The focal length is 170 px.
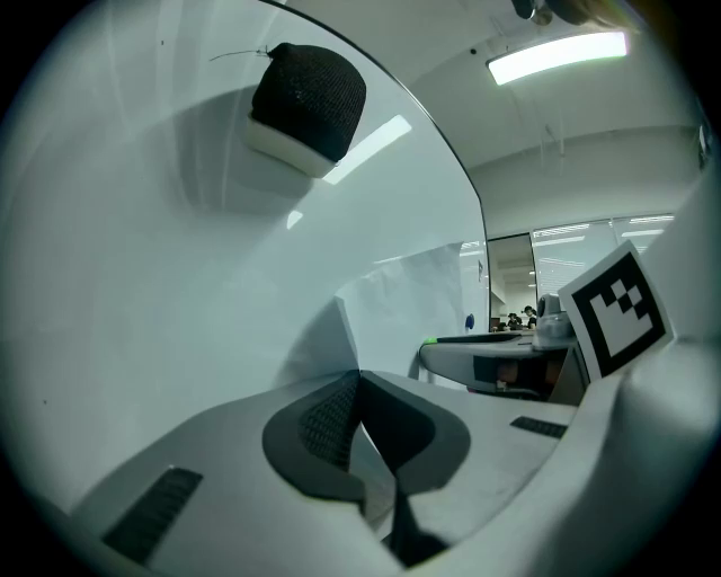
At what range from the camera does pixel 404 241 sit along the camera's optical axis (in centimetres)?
15.9

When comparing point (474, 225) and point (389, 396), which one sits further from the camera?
point (474, 225)

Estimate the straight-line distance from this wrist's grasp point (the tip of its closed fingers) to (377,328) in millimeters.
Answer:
30

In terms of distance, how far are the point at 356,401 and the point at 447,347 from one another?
8.7 cm

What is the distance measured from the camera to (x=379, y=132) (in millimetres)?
146

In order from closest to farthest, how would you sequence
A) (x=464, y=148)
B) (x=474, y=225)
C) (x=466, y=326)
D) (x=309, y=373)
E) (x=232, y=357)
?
(x=232, y=357)
(x=309, y=373)
(x=466, y=326)
(x=474, y=225)
(x=464, y=148)

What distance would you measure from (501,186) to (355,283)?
3.121 metres

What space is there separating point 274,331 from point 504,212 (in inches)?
118.47

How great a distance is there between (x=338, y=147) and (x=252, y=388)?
0.430 feet

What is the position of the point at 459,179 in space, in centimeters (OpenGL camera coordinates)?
(24.3, 27.1, -34.4)

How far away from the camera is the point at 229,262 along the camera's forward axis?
68mm

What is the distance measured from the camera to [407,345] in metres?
0.154

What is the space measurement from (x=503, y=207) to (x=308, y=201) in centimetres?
299.2

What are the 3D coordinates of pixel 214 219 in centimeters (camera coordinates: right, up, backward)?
(-6.9, 3.3, -6.2)

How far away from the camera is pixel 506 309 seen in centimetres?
267.5

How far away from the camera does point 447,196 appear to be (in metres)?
0.261

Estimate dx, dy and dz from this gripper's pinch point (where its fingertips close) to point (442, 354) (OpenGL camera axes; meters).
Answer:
(0.062, -0.003, -0.024)

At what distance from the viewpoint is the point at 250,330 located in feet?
0.240

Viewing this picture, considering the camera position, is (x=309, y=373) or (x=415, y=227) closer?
(x=309, y=373)

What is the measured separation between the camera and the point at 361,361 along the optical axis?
0.117 m

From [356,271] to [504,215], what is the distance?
9.590ft

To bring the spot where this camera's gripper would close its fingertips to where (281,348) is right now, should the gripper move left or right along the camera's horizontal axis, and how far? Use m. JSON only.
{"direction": "left", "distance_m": 0.050}

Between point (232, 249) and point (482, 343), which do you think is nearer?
point (232, 249)

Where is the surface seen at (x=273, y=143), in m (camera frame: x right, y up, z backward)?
(-0.044, 0.073, -0.064)

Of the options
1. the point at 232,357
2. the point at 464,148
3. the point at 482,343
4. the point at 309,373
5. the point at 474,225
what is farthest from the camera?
the point at 464,148

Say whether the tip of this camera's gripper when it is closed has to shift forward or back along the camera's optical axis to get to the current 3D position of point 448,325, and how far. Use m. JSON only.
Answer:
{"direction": "forward", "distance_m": 0.110}

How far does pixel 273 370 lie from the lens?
0.257 ft
